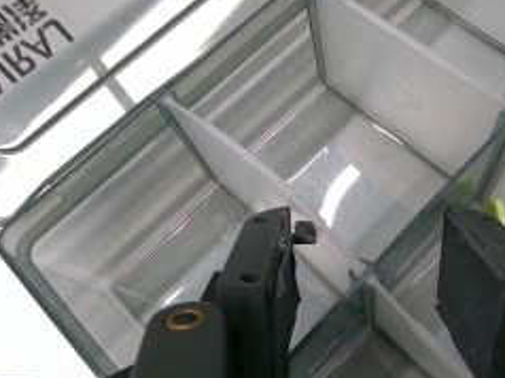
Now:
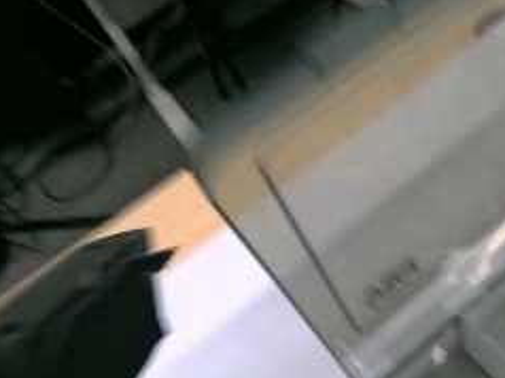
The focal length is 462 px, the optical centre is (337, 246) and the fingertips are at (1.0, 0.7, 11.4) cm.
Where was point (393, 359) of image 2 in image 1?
[52, 186]
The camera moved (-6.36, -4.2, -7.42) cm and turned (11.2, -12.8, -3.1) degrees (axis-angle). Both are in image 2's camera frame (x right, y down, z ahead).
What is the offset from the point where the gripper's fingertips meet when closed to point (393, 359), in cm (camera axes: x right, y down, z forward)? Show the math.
In image 1: (52, 186)
Lens distortion: small
Without the rotation = (52, 186) rotated by (-11.2, 12.8, 3.1) degrees = (182, 267)
Shift in x = 182 - 393 = -211 px
Pixels from centre = 182 - 337 = -155 px
Depth = (focal length * move right - pixels from centre * move ahead) / shift = (462 * (-6.36) - (-155) * (-7.42)) / (-211) = (-2938.32 - 1150.1) / (-211) = -4088.42 / (-211) = 19.4 cm
Right of the camera = (x - centre x) * depth / focal length = (393 - 337) * 19.4 / 462 = 2.4 cm
Down from the camera = (y - centre y) * depth / focal length = (359 - 246) * 19.4 / 462 = 4.7 cm
Offset = (right, down, depth) - fingertips = (2.4, 4.7, 19.4) - (1.0, 0.7, 11.4) = (1.4, 4.0, 8.0) cm
Between the fingers? no
